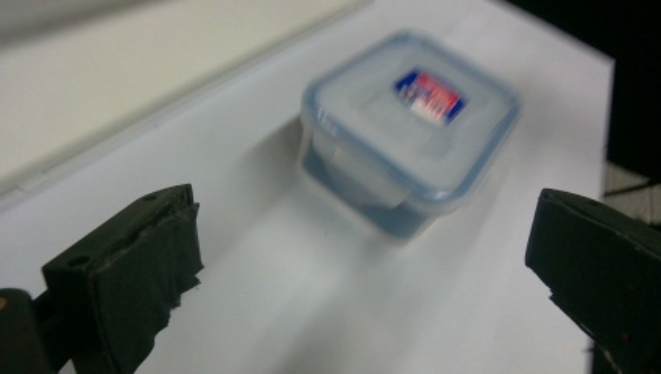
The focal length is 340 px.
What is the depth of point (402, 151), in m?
0.15
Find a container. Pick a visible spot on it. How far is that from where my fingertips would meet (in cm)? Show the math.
Where the fingertips would meet: at (359, 209), depth: about 11.4 cm
Container: at (409, 128), depth: about 16.2 cm
Ahead = object depth - fingertip depth = 16.2 - 11.4 = 4.8 cm
Right of the fingertips: about 2.8 cm
Down from the fingertips: about -3.6 cm
Straight-line distance = sqrt(ahead^2 + right^2 + down^2) = sqrt(4.8^2 + 2.8^2 + (-3.6)^2) = 6.6 cm
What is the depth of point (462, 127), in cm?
17.3
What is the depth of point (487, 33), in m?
0.37
